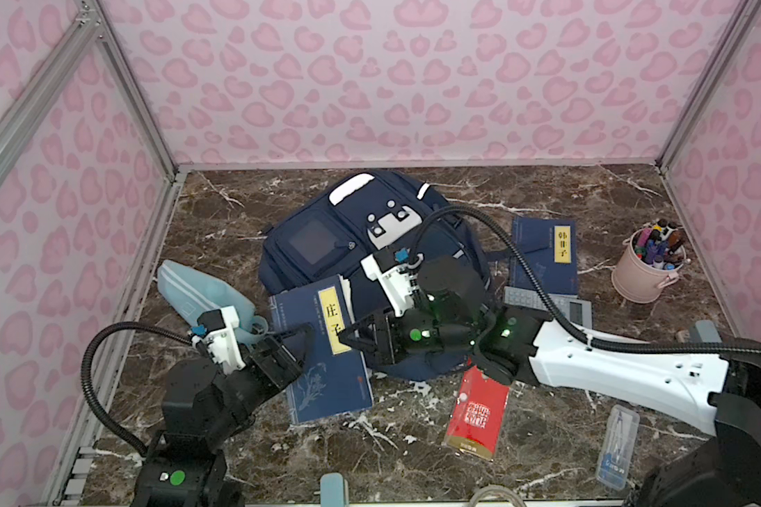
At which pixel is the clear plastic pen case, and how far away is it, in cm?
(616, 455), 80.7 cm
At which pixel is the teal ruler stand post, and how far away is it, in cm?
(335, 489), 74.0 cm
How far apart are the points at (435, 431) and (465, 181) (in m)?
0.561
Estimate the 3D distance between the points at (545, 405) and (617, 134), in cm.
66.3
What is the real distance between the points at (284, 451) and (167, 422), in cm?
30.2
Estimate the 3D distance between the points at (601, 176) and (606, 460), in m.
0.637
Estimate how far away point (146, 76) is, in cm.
107.5
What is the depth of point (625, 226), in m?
1.117
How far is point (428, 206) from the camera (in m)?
1.084
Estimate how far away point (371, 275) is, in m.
0.696
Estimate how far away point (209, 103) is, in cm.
113.7
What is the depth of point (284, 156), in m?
1.257
